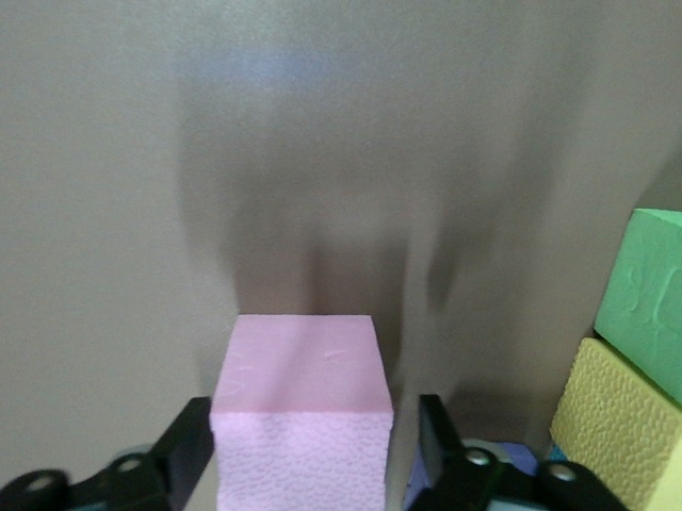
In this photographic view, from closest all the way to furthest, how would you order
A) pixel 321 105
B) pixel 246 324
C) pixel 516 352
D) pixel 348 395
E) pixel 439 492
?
1. pixel 439 492
2. pixel 348 395
3. pixel 321 105
4. pixel 246 324
5. pixel 516 352

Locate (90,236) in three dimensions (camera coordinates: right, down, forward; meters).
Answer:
(-0.104, -0.008, 0.169)

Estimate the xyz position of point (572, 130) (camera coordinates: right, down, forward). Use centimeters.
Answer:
(9.2, -5.1, 16.3)

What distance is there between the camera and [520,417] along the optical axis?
0.699 ft

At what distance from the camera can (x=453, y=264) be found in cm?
18.1

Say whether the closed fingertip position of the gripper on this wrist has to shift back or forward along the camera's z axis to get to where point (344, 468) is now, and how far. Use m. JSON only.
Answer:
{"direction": "back", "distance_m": 0.028}

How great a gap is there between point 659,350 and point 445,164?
0.108 metres

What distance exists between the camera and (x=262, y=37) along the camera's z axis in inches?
5.77

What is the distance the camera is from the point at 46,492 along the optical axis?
3.78 inches

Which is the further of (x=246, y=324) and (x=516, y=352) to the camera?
(x=516, y=352)

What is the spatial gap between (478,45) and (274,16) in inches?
2.95

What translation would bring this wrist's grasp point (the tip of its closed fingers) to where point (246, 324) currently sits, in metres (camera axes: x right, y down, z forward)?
(-0.030, -0.031, 0.012)

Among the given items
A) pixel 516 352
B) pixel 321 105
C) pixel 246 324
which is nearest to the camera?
pixel 321 105

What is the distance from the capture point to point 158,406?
0.654 feet

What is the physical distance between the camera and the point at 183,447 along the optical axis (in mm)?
124

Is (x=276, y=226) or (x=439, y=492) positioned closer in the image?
(x=439, y=492)

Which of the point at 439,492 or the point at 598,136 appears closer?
the point at 439,492

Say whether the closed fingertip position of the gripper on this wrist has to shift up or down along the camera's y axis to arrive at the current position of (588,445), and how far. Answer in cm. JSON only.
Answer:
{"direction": "down", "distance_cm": 2.5}

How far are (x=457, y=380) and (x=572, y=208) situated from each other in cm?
9.6

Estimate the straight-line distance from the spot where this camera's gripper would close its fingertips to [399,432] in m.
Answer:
0.070

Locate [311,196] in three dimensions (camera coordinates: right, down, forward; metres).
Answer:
(-0.013, -0.025, 0.167)

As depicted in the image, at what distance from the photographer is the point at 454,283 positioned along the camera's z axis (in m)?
0.184

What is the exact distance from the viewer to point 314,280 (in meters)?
0.180

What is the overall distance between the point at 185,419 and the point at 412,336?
103 millimetres

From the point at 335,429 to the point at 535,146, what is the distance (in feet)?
0.433

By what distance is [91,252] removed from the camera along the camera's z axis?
17.1 centimetres

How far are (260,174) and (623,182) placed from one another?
0.495 feet
